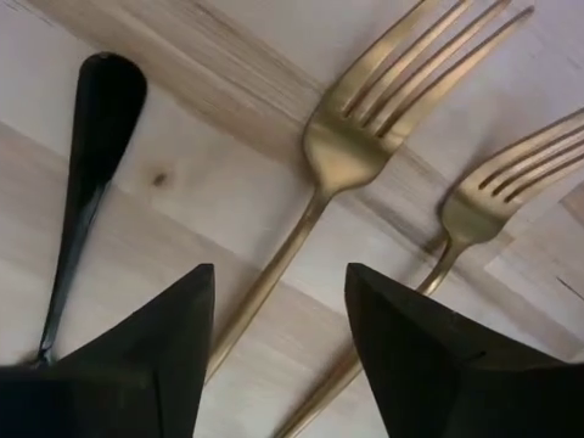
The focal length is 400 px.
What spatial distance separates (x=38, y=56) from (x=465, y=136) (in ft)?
0.40

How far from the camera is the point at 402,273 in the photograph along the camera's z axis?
0.14m

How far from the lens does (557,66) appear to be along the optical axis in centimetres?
11.6

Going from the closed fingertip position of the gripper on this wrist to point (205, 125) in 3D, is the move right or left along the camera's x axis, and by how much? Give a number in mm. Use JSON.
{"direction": "left", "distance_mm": 25}

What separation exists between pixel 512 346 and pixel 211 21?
9.7cm

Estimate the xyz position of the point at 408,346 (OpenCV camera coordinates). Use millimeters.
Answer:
(22, 25, 79)

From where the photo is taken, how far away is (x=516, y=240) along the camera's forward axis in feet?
0.47

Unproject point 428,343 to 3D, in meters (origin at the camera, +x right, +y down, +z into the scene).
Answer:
(0.024, 0.022, 0.072)

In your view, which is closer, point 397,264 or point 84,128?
point 84,128

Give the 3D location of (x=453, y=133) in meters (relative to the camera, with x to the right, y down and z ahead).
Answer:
(0.047, -0.025, 0.121)

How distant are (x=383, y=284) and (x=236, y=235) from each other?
53 millimetres

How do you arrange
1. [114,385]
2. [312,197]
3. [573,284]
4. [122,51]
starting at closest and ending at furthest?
[114,385], [122,51], [312,197], [573,284]

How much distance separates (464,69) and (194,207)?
8.7 cm

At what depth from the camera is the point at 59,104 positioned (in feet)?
0.34

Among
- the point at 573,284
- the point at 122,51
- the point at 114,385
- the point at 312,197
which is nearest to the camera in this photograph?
the point at 114,385

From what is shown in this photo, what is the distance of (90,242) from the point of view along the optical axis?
12.4 cm

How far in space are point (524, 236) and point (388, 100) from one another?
2.82 inches

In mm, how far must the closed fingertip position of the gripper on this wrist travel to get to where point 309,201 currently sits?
29

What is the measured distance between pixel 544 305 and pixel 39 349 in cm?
19.5

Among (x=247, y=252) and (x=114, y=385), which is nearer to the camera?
(x=114, y=385)

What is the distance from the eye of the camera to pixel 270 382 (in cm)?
16.5

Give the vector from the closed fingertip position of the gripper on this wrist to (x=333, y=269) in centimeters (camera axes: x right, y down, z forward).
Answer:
(1.4, 0.0, 3.1)

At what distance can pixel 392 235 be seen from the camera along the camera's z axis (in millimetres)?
136

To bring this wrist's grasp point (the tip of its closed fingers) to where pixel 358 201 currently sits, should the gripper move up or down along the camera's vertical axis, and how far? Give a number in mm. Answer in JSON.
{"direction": "up", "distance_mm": 23}

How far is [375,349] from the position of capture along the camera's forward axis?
92mm

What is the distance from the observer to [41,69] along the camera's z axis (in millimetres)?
99
